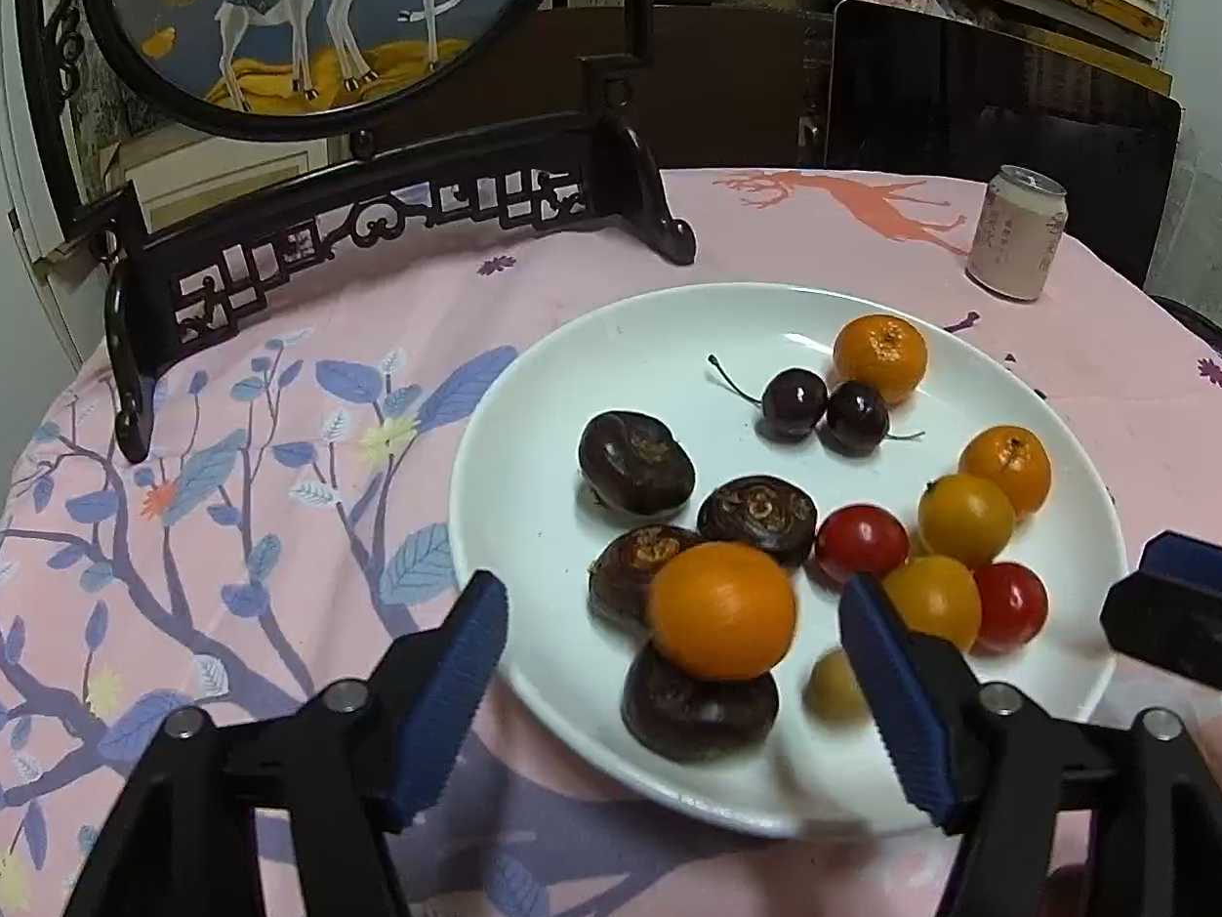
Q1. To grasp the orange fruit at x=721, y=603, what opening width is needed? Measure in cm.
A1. 3.7

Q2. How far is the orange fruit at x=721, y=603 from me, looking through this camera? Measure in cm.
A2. 13.7

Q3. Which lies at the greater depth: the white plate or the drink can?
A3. drink can

